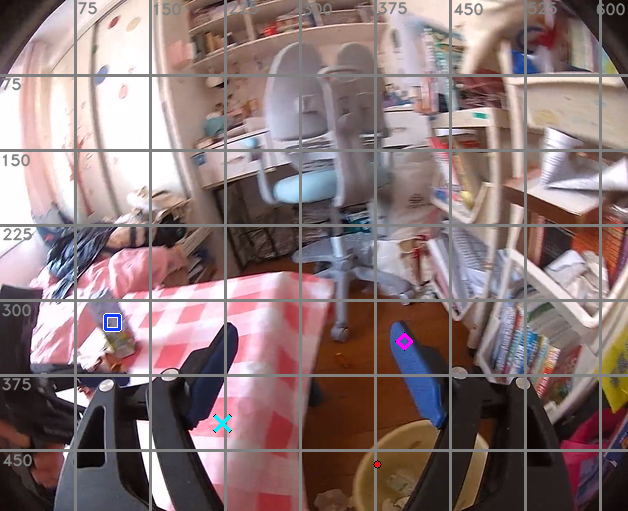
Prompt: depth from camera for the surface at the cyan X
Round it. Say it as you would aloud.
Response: twenty-one centimetres

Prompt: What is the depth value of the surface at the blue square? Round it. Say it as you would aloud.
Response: thirty-one centimetres

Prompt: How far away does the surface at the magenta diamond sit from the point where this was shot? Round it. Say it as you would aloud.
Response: ten centimetres

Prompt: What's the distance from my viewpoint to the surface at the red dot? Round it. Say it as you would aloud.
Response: twenty-eight centimetres

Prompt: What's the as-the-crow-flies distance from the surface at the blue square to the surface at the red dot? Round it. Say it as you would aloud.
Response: fifty-one centimetres

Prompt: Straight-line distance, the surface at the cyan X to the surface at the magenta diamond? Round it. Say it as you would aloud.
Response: twenty-two centimetres

